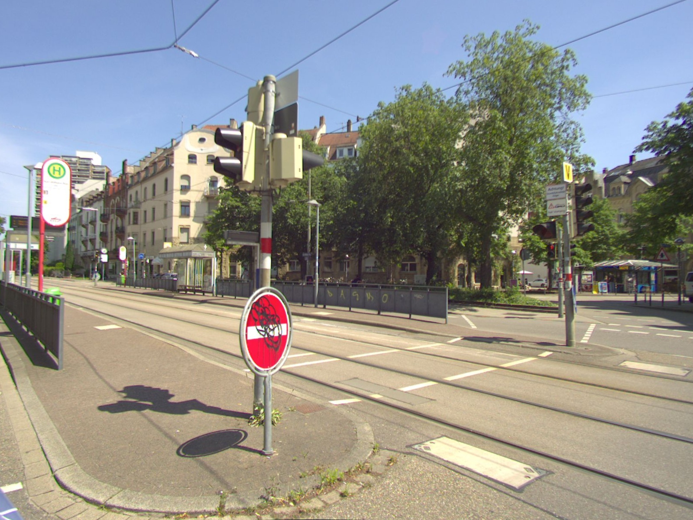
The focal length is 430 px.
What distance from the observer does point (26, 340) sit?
30.7 ft

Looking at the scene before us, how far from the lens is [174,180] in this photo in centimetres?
5585

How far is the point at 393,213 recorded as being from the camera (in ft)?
85.6

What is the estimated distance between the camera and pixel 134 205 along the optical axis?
68314 millimetres

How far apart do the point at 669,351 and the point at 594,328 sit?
5.57m

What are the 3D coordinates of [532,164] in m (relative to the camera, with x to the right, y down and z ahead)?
(7.85, -3.95, 18.90)

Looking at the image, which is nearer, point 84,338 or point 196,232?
point 84,338

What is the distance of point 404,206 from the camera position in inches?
919

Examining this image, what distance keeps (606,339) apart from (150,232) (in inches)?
2455

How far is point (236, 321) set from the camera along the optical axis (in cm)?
1567

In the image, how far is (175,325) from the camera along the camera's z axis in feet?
46.2

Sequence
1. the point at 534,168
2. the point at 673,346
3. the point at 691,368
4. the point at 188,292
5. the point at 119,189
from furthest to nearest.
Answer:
the point at 119,189 → the point at 188,292 → the point at 534,168 → the point at 673,346 → the point at 691,368

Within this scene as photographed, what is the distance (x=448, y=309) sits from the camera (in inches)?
485

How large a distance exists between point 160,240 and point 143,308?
40.5 metres

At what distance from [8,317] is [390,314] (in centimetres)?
1203

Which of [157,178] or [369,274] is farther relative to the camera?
[157,178]

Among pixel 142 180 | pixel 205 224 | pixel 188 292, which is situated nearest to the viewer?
pixel 188 292

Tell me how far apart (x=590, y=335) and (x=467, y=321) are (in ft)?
18.4

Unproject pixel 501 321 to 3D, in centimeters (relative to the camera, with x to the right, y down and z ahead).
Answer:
(635, 248, 1833)

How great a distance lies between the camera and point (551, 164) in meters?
21.6

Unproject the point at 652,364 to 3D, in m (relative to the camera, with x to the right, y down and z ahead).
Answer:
(5.70, 1.89, 8.53)

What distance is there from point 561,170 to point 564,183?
132 centimetres

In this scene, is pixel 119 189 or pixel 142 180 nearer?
pixel 142 180
